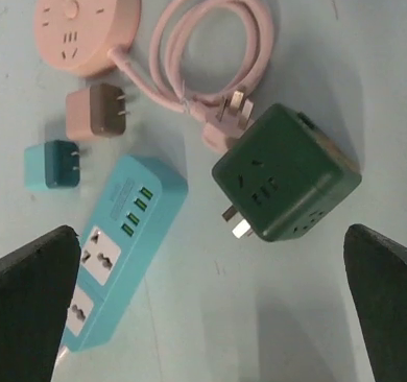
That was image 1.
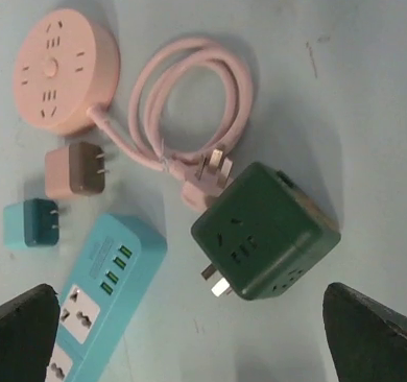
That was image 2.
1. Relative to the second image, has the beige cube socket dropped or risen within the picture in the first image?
Risen.
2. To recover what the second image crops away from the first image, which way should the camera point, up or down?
Down.
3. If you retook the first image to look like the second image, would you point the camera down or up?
Up.
